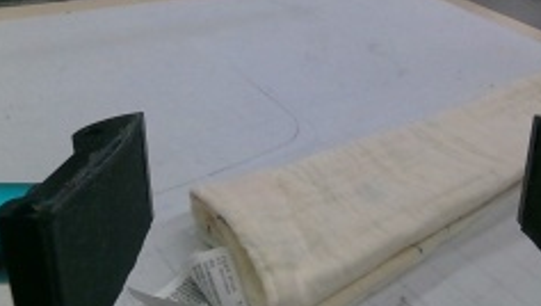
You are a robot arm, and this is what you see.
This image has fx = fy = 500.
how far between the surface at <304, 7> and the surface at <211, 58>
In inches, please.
6.1 in
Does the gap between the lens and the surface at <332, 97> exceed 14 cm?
yes
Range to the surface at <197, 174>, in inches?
10.2 in
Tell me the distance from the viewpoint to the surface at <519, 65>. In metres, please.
0.434 m
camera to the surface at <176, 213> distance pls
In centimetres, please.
23.6 cm
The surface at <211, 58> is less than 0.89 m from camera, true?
yes
